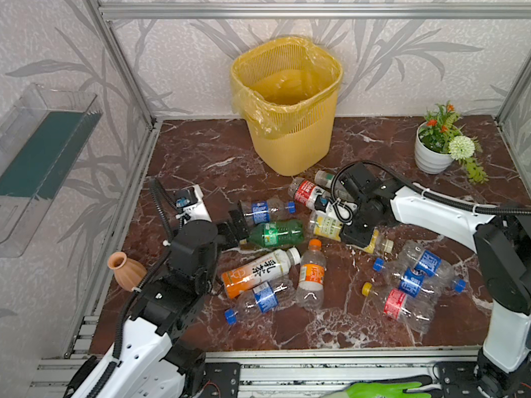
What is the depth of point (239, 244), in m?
0.703
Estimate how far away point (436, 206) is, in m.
0.594
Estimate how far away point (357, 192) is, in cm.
76.6
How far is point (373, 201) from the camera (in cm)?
69.6
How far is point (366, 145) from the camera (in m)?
1.159
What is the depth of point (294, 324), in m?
0.828
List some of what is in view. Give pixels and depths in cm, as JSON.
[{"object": "orange white tea bottle", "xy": [236, 280], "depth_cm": 83.4}, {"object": "artificial green flowering plant", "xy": [441, 131], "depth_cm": 99.1}, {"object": "white flower pot", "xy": [433, 161], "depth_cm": 102.4}]
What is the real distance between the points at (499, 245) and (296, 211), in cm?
57.1
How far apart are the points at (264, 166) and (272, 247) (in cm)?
26.9
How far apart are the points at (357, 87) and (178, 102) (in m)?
0.592
